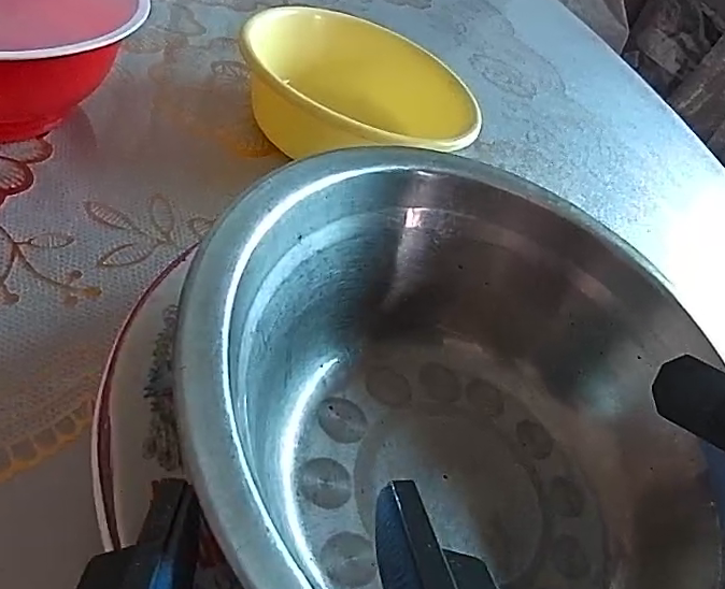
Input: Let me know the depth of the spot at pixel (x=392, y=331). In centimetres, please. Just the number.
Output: 20.6
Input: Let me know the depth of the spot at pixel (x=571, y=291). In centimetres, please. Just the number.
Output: 21.2
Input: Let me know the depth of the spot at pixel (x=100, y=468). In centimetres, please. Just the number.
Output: 13.4
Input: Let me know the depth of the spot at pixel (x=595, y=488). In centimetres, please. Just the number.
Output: 20.1
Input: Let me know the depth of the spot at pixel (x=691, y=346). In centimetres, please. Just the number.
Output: 19.9
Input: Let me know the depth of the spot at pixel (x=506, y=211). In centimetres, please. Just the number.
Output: 20.4
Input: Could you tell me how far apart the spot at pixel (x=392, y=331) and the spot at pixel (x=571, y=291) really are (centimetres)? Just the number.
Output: 6.2
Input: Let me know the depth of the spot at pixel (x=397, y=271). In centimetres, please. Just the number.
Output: 19.9
